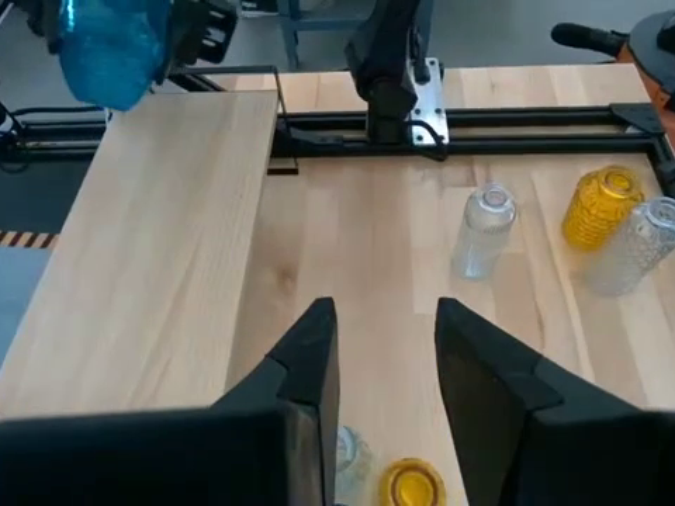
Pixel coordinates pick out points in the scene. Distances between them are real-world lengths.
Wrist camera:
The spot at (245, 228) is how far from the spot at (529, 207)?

It comes to 382 millimeters.

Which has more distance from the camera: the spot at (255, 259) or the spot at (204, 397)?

Looks like the spot at (255, 259).

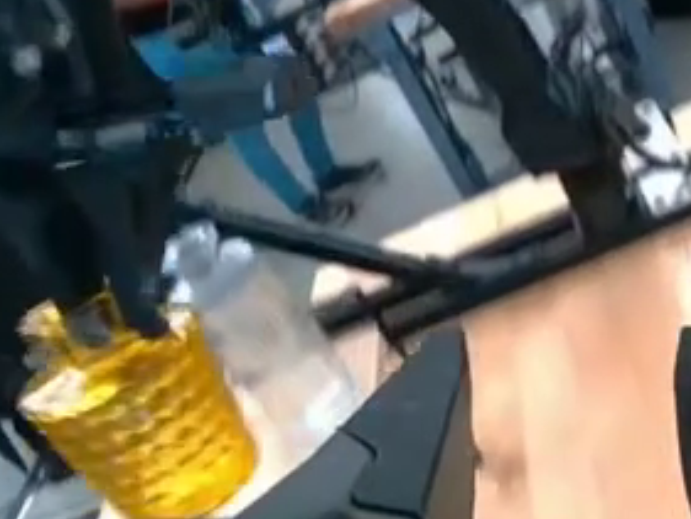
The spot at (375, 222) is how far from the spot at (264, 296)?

It comes to 2320 millimeters.

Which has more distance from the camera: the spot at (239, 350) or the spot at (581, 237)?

Looks like the spot at (581, 237).

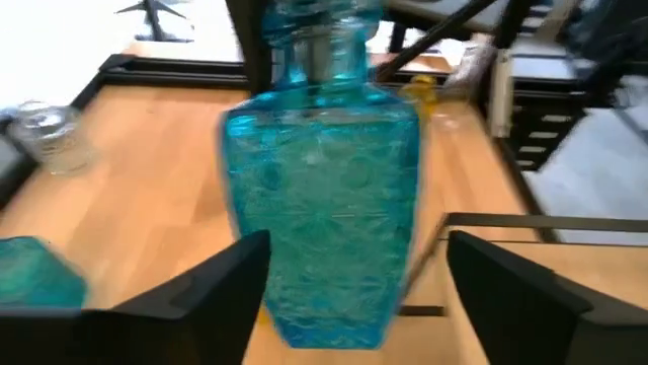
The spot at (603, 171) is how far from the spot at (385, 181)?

It comes to 2139 millimeters.

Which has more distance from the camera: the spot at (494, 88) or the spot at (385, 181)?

Looks like the spot at (494, 88).

